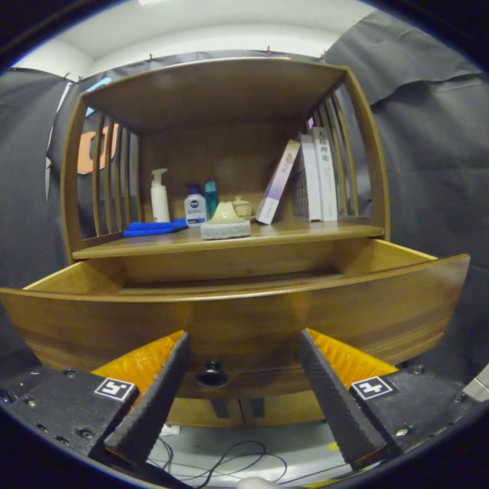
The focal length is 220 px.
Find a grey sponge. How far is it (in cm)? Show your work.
Pixel: (226, 230)
Edge pixels: (205, 222), (246, 218)
Apparent size = √((246 - 205)² + (222 - 218)²) = 41 px
True size ≈ 6.2 cm
Depth = focal length · true size / apparent size = 220 · 6.2 / 41 = 33.3 cm
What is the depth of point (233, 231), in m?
0.312
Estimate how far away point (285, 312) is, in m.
0.138
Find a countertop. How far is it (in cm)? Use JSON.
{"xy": [293, 234], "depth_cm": 31.9}
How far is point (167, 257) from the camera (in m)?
0.447
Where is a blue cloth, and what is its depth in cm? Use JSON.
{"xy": [153, 227], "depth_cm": 50.6}
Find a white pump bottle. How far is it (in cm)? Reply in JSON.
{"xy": [159, 197], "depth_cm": 55.5}
